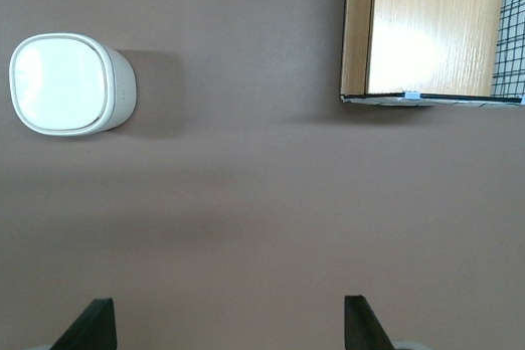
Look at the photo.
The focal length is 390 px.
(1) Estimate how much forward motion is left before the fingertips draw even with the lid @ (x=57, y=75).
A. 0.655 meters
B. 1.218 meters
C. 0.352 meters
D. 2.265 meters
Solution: C
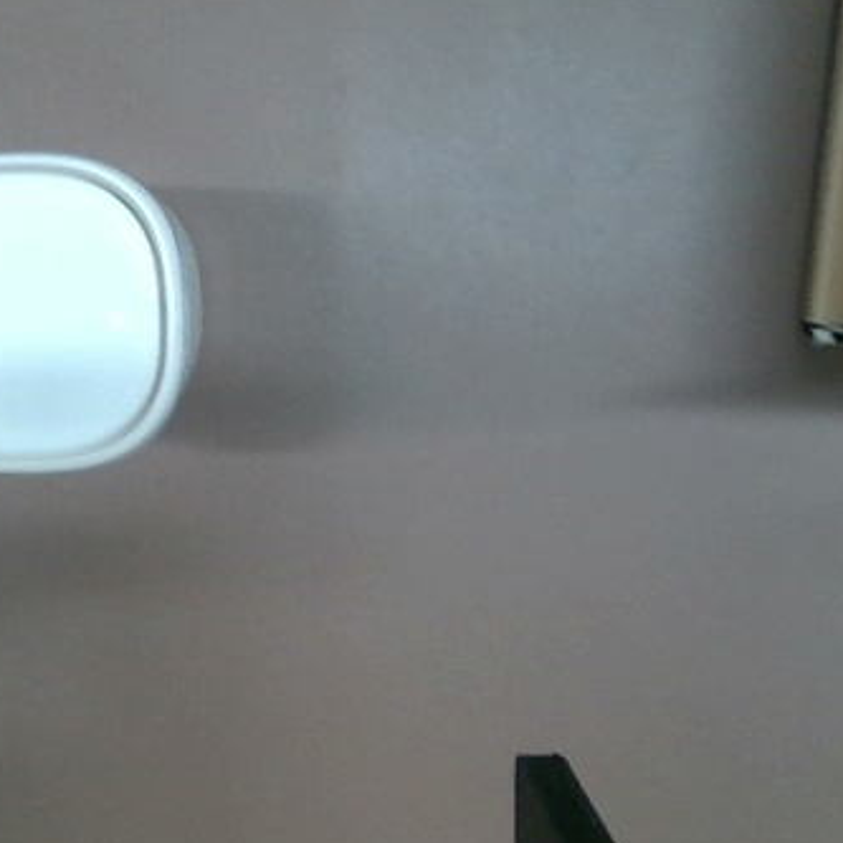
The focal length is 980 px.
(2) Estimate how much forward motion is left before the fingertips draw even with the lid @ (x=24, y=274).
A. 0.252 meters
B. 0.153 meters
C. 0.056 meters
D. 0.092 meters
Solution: A
